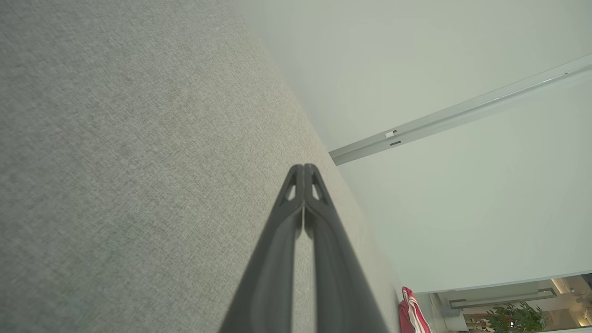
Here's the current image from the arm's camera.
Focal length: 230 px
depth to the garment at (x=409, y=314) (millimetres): 503
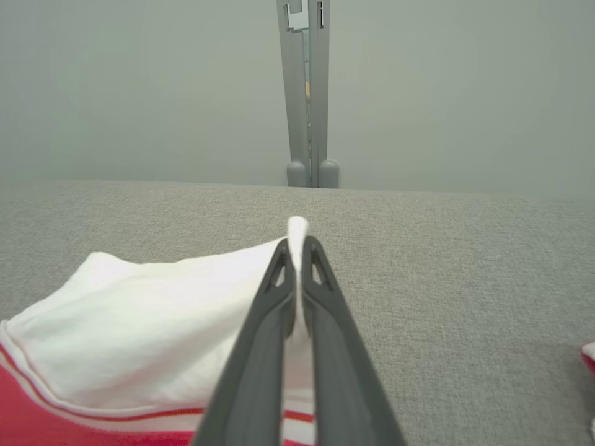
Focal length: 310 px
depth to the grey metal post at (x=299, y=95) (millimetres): 541
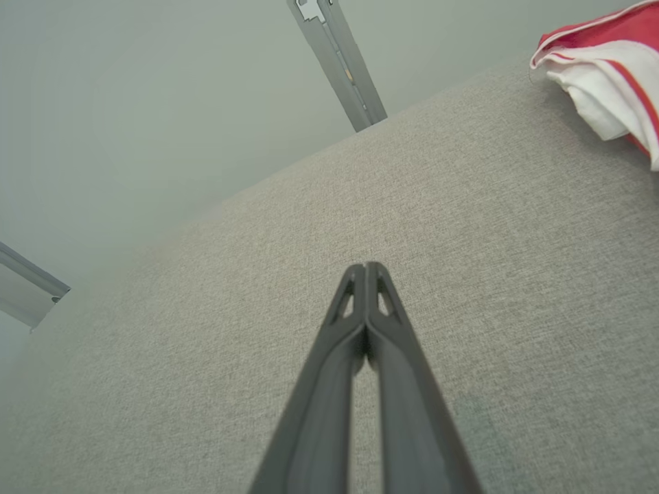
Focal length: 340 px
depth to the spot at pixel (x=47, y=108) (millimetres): 693
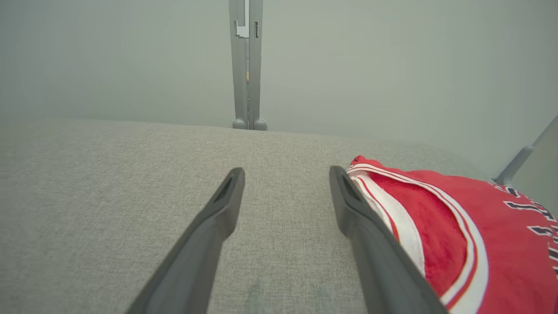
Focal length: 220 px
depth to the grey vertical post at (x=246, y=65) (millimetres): 588
